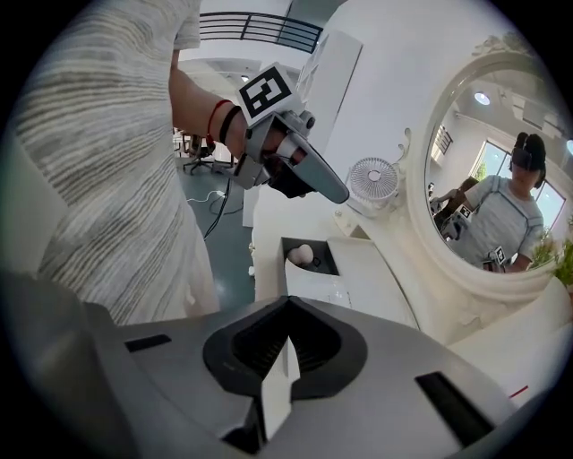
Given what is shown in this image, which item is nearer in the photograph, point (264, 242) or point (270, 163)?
point (270, 163)

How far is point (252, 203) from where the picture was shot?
4.139 feet

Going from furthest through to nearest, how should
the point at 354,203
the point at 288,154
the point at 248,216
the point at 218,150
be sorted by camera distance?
the point at 218,150 → the point at 248,216 → the point at 354,203 → the point at 288,154

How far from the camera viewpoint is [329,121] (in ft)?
2.773

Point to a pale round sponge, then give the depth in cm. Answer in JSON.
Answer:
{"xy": [300, 255], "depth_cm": 28.0}

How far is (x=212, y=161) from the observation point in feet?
7.849

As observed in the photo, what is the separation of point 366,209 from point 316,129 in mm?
866

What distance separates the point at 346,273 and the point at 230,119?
311 millimetres

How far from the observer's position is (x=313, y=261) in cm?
31.7

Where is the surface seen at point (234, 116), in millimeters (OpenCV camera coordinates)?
(-71, -146, 137)

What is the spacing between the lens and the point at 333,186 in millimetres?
156

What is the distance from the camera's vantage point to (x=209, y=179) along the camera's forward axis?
2.025m

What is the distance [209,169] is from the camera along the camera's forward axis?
230.1 cm

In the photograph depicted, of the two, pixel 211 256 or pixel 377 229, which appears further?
pixel 211 256

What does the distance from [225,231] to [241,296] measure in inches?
27.85

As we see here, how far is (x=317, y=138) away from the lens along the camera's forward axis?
94.0 cm

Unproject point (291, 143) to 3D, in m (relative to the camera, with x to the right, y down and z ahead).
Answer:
(0.003, -0.100, 0.140)

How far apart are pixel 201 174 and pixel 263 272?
2.657 meters
